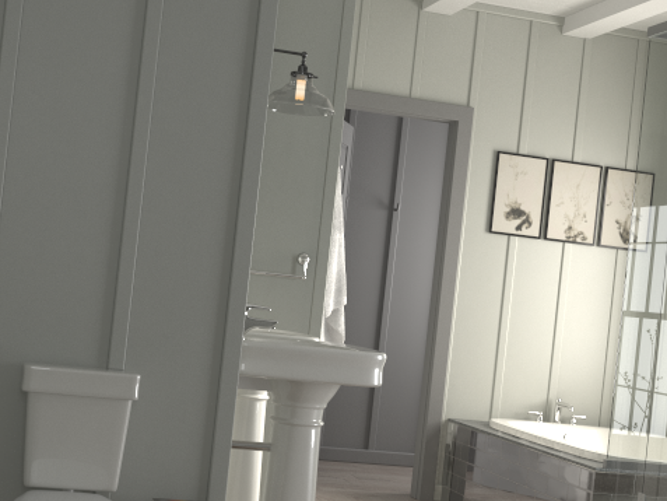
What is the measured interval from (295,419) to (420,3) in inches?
134

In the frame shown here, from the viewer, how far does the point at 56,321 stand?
11.7 feet

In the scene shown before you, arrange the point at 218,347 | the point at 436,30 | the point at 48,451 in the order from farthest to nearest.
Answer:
the point at 436,30, the point at 218,347, the point at 48,451

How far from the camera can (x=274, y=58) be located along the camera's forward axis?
5.57m

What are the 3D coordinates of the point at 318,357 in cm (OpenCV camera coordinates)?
(-5, 34, 394)

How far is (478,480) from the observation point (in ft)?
21.0

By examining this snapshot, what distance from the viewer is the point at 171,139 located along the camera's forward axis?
3.66 metres

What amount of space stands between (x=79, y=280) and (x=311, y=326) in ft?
7.00

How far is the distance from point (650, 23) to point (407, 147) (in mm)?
1854

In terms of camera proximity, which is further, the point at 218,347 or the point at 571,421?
the point at 571,421

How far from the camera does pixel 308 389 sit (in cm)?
409

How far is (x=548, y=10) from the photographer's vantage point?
697 cm

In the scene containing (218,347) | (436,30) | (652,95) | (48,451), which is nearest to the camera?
(48,451)

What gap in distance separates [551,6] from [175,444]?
4097mm

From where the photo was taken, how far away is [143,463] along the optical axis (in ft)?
11.9

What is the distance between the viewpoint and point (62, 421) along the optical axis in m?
3.46

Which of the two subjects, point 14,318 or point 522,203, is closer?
point 14,318

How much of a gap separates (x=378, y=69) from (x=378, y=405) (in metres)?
2.42

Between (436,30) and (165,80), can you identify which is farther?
(436,30)

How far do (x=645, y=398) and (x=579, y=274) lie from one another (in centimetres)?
211

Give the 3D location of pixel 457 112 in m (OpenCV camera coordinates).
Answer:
(0.69, -0.76, 6.89)

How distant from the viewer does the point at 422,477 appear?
6.82 meters

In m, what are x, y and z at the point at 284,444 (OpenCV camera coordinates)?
(-0.17, 0.65, 4.12)
